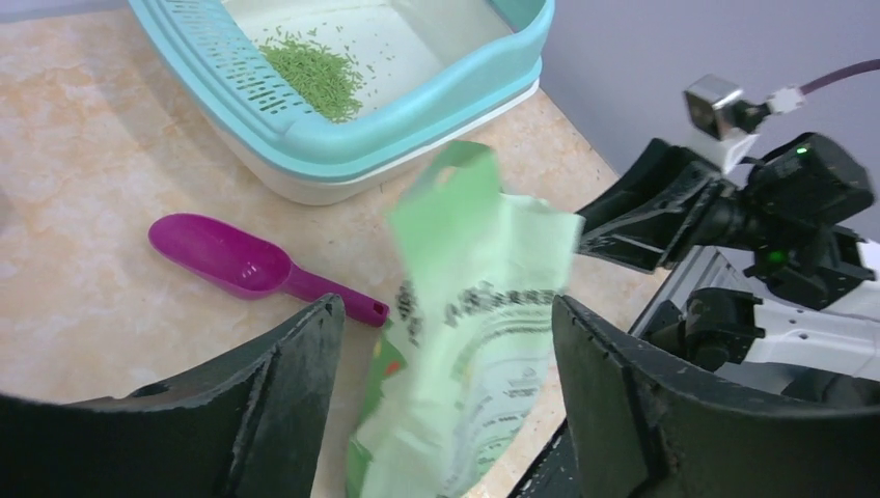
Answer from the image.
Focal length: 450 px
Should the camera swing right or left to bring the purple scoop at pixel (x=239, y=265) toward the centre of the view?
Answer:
left
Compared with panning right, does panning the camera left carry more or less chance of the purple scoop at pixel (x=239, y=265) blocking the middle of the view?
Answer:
more
